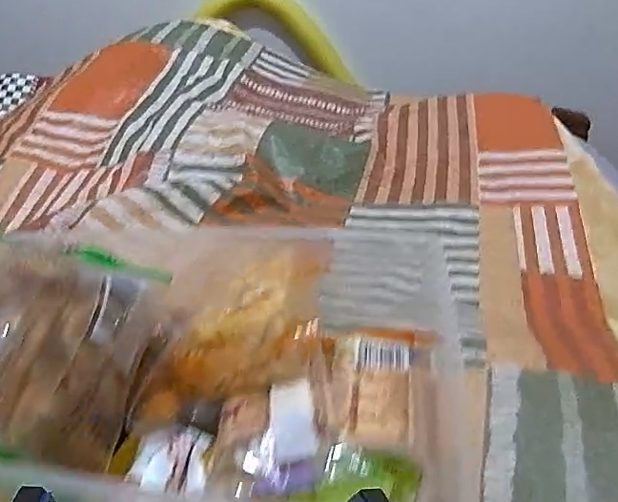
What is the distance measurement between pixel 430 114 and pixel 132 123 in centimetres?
35.8

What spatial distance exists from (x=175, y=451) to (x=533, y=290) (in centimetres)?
31.4

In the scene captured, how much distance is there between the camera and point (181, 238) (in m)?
0.286

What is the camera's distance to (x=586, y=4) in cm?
137.7

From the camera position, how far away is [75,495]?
0.151m

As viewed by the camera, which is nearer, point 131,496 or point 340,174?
point 131,496

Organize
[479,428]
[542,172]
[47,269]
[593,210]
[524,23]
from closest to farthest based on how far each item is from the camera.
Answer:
[47,269]
[479,428]
[593,210]
[542,172]
[524,23]

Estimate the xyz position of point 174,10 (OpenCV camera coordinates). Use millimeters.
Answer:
(-342, -680, 1523)

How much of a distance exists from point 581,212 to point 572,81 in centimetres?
119.2

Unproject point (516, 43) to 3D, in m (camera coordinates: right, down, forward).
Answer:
(0.578, -0.577, 1.479)

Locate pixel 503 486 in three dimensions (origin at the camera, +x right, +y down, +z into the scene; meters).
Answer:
(0.087, 0.096, 0.230)

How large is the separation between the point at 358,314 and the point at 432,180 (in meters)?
0.340

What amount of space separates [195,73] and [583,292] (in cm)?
56.7

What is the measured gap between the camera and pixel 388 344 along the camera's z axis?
28.3 centimetres

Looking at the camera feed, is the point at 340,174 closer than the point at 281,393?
No

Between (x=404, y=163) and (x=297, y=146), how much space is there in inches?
4.67

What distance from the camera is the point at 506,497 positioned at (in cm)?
22.6

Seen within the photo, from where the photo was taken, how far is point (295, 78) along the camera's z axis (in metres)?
0.844

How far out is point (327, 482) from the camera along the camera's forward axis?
0.181m

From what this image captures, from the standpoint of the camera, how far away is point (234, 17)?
59.40 inches

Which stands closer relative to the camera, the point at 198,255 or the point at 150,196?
the point at 198,255

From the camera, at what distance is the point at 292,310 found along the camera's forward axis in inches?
8.92

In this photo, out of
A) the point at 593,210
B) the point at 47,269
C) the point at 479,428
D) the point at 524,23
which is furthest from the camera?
the point at 524,23
